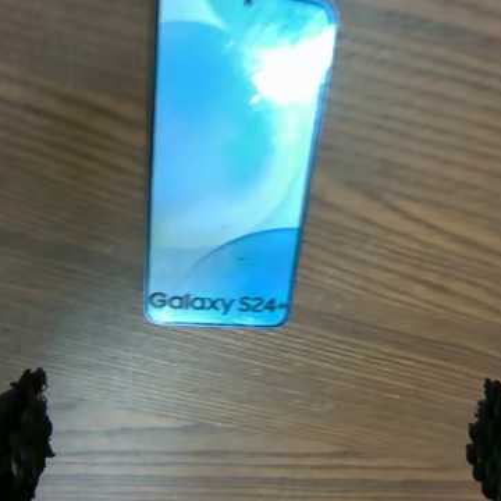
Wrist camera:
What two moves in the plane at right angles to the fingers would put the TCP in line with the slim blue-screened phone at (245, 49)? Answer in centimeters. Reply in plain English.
In the wrist camera view, aligning the jaws with the slim blue-screened phone at (245, 49) takes a move of 0.9 cm left and 6.5 cm up.
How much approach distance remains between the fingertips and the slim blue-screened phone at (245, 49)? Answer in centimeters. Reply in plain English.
The along-axis distance from the fingertips to the slim blue-screened phone at (245, 49) works out to 13.8 cm.
